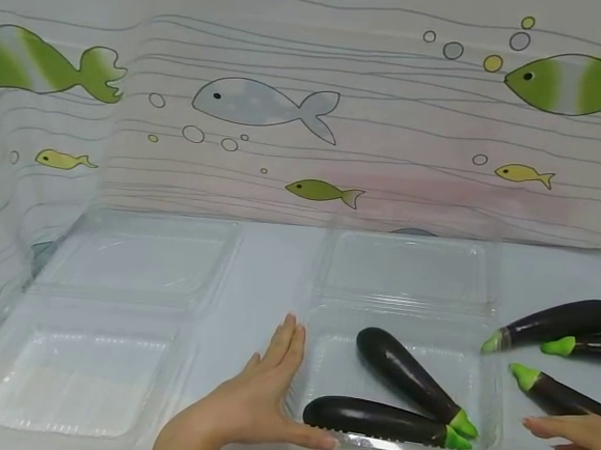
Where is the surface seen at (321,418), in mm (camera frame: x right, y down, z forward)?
(20, 205, 446)

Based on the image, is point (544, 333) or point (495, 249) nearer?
point (544, 333)

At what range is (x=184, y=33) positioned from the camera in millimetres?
529

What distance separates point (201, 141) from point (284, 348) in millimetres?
309

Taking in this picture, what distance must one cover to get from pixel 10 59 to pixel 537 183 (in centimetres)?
58.1

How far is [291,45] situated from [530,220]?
37.0cm

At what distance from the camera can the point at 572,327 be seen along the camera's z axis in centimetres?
50.6

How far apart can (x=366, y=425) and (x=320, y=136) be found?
362 mm

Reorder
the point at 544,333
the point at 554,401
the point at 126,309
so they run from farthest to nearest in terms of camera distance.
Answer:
the point at 126,309 > the point at 544,333 > the point at 554,401

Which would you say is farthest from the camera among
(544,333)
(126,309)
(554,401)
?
(126,309)

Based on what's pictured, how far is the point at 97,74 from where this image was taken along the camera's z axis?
0.505 meters

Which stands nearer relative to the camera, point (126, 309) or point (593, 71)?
point (593, 71)

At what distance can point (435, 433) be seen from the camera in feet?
1.420

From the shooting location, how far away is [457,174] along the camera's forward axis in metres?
0.591

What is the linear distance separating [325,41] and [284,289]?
309 mm

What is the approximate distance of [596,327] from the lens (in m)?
0.509

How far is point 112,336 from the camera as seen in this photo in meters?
0.580

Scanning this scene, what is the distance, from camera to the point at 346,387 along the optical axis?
1.611 feet

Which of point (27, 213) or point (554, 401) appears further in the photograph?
point (27, 213)

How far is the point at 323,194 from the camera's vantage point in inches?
25.77

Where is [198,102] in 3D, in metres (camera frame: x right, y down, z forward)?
(-0.115, -0.154, 0.585)

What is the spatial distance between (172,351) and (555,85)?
521 mm

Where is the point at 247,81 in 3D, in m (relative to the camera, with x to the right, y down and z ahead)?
(-0.056, -0.173, 0.560)
